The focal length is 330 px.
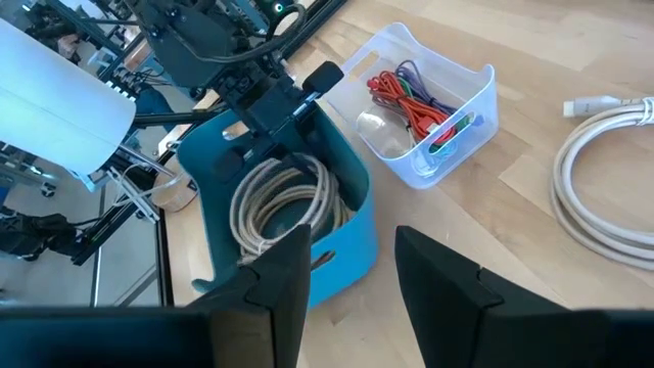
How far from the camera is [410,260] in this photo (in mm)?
91

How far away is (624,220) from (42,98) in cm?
69.1

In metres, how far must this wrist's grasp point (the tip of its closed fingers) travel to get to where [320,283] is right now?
0.214

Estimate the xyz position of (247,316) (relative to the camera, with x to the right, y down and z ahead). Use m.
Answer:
(-0.010, 0.018, 0.044)

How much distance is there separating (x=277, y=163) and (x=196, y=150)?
0.108 meters

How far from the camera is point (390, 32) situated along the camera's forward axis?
17.86 inches

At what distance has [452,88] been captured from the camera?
41.6 cm

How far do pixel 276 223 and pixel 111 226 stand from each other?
1.853 ft

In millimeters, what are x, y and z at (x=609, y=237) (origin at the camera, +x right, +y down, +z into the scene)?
(225, 43, 259)

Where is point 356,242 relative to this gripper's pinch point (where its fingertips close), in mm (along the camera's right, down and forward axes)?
(17, 34, 184)

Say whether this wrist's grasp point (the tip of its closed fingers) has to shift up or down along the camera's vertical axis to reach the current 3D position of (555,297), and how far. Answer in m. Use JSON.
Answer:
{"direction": "down", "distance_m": 0.074}

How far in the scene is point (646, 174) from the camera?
271 mm

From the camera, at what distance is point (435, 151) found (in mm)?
337

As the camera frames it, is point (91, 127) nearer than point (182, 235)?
Yes

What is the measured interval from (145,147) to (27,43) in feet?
1.119

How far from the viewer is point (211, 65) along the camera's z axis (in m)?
0.290

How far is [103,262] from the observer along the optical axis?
2.578 m

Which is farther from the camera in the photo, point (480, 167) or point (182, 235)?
point (182, 235)

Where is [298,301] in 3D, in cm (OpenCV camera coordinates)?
(-0.7, 2.9, 8.1)

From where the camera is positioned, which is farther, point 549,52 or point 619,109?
point 549,52

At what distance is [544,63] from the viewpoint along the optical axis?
37.4 cm

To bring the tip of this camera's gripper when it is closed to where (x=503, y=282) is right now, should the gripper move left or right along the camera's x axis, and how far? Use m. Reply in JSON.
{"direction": "right", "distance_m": 0.026}

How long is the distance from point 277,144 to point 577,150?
28.7 cm

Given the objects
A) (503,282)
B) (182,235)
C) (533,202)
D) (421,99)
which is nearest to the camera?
(503,282)

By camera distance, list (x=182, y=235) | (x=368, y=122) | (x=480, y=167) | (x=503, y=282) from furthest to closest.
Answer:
(x=182, y=235) → (x=368, y=122) → (x=480, y=167) → (x=503, y=282)

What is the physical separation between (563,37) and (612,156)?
6.67 inches

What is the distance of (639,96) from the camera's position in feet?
0.996
